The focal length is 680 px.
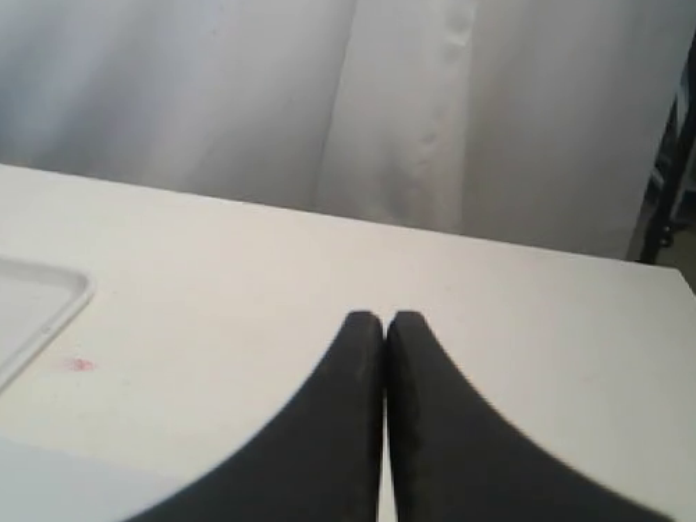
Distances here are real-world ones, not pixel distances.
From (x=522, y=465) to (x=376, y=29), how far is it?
2.468 ft

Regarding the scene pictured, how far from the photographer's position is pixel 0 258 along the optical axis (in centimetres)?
54.0

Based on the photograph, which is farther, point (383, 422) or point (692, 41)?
point (692, 41)

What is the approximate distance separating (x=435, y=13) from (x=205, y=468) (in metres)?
0.559

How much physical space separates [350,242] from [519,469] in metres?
0.589

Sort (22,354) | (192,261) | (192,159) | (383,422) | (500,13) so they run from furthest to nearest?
(192,159), (500,13), (192,261), (22,354), (383,422)

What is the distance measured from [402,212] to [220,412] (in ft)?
1.558

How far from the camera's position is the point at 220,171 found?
840 mm

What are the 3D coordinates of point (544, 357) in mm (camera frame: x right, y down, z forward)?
(151, 73, 528)

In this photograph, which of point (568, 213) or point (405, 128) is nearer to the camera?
point (405, 128)

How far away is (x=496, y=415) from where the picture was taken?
84 millimetres

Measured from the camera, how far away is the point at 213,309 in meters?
0.525

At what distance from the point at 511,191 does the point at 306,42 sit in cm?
31.4

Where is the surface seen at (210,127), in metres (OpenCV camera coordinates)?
(-0.164, -0.160, 0.819)

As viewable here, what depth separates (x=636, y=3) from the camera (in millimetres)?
774

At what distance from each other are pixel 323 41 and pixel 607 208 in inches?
16.73

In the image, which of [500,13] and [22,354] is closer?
[22,354]

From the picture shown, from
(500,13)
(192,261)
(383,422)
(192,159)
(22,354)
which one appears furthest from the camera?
(192,159)

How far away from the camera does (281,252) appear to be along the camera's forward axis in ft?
2.038

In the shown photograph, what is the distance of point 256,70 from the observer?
79.1 centimetres

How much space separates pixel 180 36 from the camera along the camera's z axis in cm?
78.1

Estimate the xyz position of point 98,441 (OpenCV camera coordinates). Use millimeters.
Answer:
(-137, 99, 395)

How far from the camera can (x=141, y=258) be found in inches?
22.82
